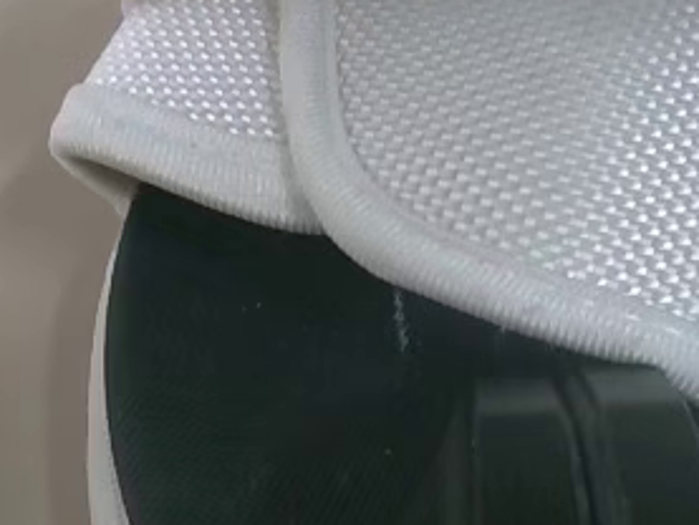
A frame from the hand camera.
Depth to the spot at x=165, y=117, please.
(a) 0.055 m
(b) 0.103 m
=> b
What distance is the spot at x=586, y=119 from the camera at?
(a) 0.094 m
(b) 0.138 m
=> a
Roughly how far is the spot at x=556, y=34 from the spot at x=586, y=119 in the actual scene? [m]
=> 0.011 m
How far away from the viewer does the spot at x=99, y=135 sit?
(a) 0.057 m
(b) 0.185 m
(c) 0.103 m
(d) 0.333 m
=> c
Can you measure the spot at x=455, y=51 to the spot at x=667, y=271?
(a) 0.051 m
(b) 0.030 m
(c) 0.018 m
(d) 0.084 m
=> b
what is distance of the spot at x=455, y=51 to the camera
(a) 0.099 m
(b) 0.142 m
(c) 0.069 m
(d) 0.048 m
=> a
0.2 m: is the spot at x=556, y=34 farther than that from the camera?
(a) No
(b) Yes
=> a
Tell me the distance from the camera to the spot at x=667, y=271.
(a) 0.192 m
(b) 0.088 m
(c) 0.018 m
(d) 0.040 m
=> b
